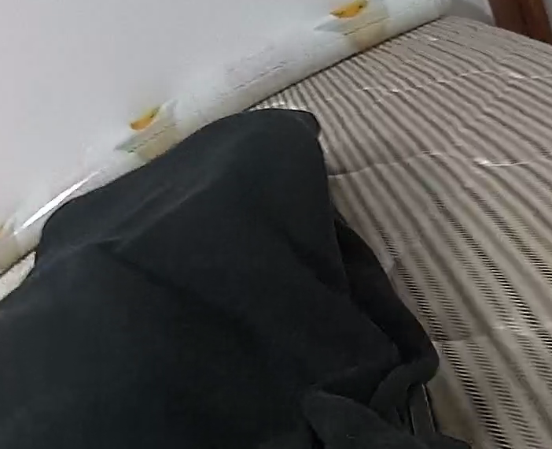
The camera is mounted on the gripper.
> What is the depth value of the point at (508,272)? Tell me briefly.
7.6in from the camera.
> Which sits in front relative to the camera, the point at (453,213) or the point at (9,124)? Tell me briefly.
The point at (453,213), by the look of it.
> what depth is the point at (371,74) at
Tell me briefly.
17.5in, roughly.
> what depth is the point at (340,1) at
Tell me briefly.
That's 20.0in.
